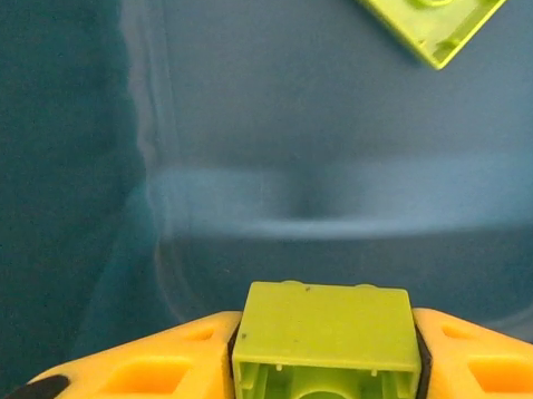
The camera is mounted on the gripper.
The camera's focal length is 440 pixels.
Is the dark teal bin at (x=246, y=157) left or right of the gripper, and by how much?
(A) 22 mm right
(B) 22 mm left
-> (B) 22 mm left
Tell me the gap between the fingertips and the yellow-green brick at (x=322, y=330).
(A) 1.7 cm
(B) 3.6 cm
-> (A) 1.7 cm
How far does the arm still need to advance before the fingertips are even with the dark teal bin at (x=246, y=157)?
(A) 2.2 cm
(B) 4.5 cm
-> (B) 4.5 cm
